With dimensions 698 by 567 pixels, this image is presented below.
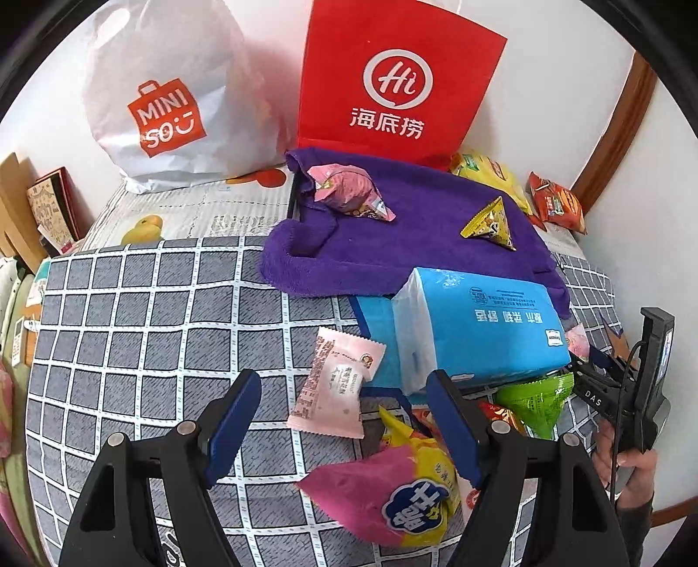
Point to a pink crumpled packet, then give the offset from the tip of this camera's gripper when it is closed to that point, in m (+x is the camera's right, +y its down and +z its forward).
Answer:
[344, 192], offset (0.000, -0.144, 0.118)

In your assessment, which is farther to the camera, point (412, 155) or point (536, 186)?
point (536, 186)

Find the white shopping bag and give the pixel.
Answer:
(174, 100)

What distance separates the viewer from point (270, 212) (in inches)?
11.22

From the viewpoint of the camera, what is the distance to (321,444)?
168 millimetres

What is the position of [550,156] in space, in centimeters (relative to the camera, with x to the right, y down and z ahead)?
(47.1, -33.6, 40.8)

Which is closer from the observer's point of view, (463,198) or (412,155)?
(412,155)

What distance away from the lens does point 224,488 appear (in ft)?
0.446

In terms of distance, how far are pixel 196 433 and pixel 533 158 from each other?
688 millimetres

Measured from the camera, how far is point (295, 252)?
214 mm

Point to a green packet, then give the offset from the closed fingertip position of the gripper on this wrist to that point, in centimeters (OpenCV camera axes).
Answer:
(536, 401), offset (15.7, 4.5, 3.6)

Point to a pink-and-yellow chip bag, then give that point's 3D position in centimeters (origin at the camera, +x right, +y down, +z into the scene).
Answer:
(402,493), at (2.9, 9.5, 10.8)

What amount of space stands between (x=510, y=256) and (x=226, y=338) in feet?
1.148

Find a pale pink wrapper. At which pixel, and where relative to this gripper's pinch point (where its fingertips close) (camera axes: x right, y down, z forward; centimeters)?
(336,384), offset (-0.5, 1.9, 4.3)

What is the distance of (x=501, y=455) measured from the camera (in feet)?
0.187

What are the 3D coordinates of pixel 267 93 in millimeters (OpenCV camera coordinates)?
(-99, -267, 255)

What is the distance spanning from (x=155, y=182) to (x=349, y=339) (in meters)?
0.327

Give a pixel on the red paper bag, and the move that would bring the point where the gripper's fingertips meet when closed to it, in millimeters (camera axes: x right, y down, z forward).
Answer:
(392, 78), offset (57, -301, 101)

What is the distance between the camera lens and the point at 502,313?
0.592 ft

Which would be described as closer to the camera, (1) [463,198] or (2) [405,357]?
(2) [405,357]

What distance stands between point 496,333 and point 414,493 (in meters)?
0.123

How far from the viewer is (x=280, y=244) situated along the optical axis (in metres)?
0.207

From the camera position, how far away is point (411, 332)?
0.194 metres
